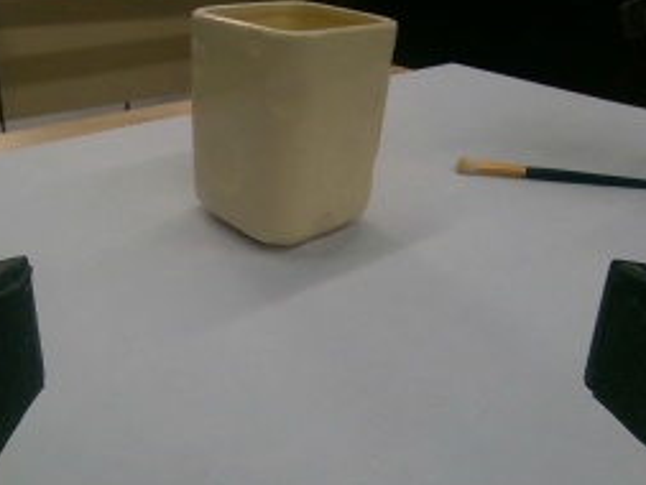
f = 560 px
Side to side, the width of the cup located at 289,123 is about 9.9 cm.
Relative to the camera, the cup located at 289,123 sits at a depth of 25.6 cm.
